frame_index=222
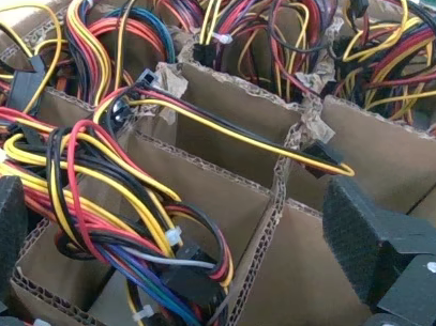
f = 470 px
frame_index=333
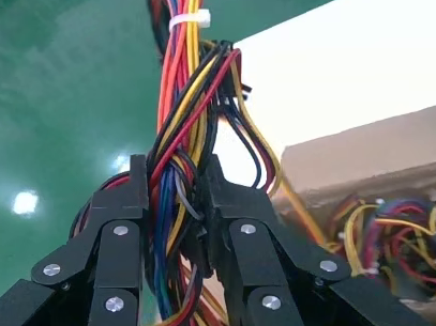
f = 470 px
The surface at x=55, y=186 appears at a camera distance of 254.0 centimeters.
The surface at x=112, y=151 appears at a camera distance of 249.3 centimeters.
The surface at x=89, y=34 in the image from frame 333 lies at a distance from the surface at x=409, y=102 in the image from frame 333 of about 304.9 centimeters.
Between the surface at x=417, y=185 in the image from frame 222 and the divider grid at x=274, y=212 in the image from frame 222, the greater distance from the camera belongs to the surface at x=417, y=185 in the image from frame 222.
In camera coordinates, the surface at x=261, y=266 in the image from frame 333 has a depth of 10.9 centimeters.
